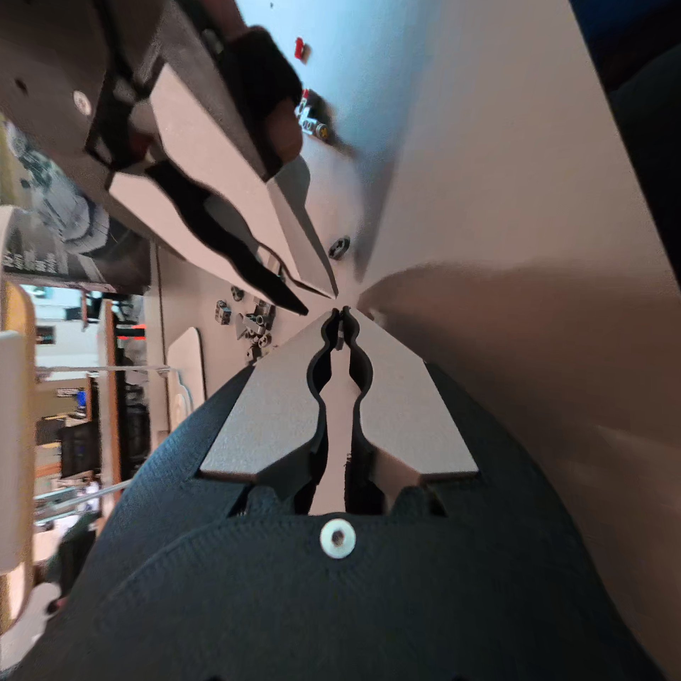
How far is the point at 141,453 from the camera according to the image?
2861 mm

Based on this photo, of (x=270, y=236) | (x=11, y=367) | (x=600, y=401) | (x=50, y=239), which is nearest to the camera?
(x=600, y=401)

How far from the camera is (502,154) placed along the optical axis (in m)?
0.108

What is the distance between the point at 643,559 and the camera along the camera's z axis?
82 mm

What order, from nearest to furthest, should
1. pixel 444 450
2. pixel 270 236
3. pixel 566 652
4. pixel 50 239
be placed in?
pixel 566 652 → pixel 444 450 → pixel 270 236 → pixel 50 239

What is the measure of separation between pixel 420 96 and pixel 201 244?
124 millimetres

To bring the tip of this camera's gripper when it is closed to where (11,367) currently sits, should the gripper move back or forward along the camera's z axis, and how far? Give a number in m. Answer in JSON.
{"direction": "forward", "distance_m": 0.117}

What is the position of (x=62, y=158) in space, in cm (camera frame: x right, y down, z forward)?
(-11.4, -7.5, 11.7)

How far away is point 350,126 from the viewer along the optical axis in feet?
0.546

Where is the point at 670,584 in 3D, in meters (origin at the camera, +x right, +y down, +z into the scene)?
(0.090, 0.066, 0.078)

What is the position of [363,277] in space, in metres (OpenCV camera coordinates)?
(0.013, -0.035, 0.160)

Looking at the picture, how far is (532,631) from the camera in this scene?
4.0 cm

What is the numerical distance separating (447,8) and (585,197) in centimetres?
10.8

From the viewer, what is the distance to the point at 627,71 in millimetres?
88

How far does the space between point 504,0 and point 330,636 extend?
0.192 m

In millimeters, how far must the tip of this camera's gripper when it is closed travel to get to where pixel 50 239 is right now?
628

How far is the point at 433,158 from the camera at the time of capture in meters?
0.129

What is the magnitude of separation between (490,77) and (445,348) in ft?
0.353

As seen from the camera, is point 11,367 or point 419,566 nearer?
point 419,566

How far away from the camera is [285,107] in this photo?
0.364ft

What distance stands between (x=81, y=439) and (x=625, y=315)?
3.428 meters

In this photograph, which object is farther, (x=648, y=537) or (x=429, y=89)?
(x=429, y=89)

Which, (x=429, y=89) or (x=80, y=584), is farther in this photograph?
(x=429, y=89)

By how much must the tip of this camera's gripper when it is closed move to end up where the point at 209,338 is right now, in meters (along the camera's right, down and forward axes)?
(-0.158, 0.014, 0.192)

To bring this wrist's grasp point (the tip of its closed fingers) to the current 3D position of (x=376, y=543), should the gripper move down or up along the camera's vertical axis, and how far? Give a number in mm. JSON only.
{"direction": "down", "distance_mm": 50}

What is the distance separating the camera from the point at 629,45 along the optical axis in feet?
1.710

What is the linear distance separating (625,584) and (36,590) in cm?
409.5
